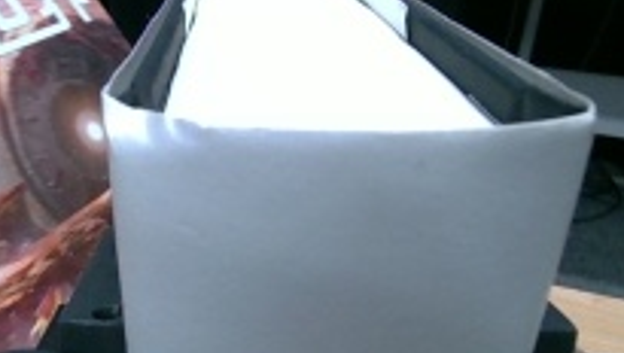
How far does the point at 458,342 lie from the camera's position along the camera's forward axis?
0.202 feet

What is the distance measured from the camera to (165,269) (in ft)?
0.196

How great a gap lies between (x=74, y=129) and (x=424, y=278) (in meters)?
0.277

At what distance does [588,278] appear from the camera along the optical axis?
63.72 inches

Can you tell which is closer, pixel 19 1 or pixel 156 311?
pixel 156 311

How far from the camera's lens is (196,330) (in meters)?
0.060

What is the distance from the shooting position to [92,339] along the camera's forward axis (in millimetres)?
73

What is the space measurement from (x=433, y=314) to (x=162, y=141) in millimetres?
28

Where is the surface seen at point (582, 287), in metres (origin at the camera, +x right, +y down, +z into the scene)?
(0.623, 0.262, 1.595)

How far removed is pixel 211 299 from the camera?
0.192 feet

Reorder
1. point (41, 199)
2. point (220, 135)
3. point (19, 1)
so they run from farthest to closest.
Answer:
point (19, 1) > point (41, 199) > point (220, 135)

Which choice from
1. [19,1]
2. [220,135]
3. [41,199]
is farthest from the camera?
[19,1]

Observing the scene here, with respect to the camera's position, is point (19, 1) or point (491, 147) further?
point (19, 1)

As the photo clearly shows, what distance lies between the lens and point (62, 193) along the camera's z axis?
285mm

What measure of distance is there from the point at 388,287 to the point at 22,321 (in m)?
0.233

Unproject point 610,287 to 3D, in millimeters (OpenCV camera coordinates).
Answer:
(684, 261, 1597)

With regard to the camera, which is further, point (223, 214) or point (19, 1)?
point (19, 1)

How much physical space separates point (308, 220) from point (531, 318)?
0.027m

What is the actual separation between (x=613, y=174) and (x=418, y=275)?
2207mm

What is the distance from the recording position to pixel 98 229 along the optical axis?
29.5 centimetres

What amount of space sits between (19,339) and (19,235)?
43mm

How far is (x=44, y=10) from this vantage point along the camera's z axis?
323mm

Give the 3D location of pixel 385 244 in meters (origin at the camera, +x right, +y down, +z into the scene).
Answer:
(0.006, 0.006, 0.056)
